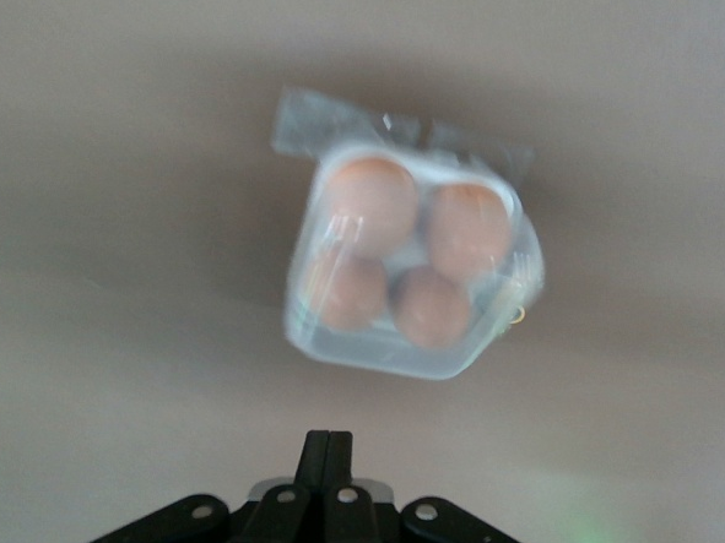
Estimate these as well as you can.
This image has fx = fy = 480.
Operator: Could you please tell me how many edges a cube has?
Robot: A cube has twelve edges.
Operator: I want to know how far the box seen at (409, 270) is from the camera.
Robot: 23.7 centimetres
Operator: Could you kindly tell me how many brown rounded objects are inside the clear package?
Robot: There are four brown rounded objects inside the package.
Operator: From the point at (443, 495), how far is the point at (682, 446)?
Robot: 21.4 centimetres
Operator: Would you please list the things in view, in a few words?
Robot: Packaged brown egg-like objects, black gripper, plain surface
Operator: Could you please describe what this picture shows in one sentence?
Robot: A slightly blurry clear plastic package holding brown, egg-like objects sits on a plain, pale surface, with a black gripper at the bottom edge of the view.
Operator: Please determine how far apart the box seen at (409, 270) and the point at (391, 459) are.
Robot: 21.1 centimetres
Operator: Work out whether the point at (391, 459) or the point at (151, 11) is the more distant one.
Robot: the point at (391, 459)
